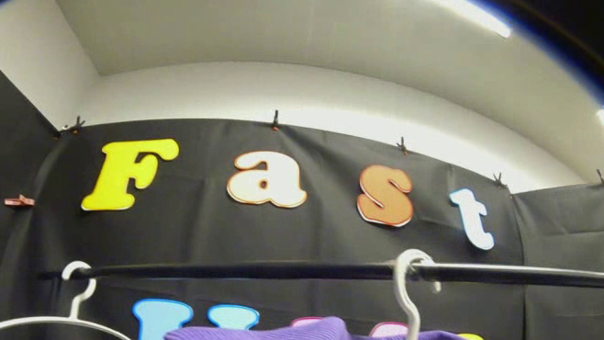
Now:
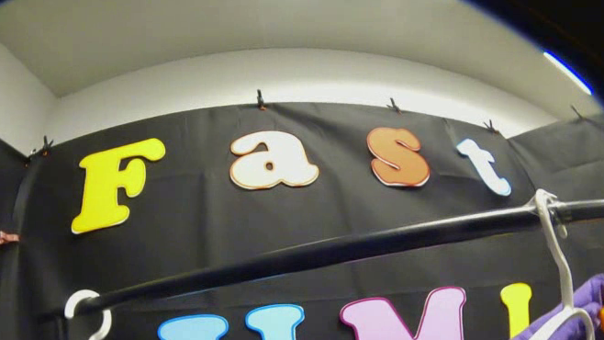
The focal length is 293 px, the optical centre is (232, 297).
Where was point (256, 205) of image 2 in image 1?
[242, 217]
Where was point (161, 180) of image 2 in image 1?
[167, 178]
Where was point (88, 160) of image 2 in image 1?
[110, 147]
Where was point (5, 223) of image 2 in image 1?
[26, 188]
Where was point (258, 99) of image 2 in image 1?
[273, 119]
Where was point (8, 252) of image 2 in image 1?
[22, 213]
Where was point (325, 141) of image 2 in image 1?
[321, 170]
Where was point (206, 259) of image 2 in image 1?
[187, 256]
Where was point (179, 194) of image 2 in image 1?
[179, 194]
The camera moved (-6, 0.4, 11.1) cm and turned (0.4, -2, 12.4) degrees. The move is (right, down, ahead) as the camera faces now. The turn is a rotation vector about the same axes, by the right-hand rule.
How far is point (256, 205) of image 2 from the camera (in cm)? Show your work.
In image 1: (242, 217)
Lens distortion: too large to triangulate
Estimated depth: about 69.9 cm
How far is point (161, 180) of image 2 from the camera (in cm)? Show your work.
In image 1: (167, 178)
Lens distortion: too large to triangulate
Estimated depth: about 74.9 cm
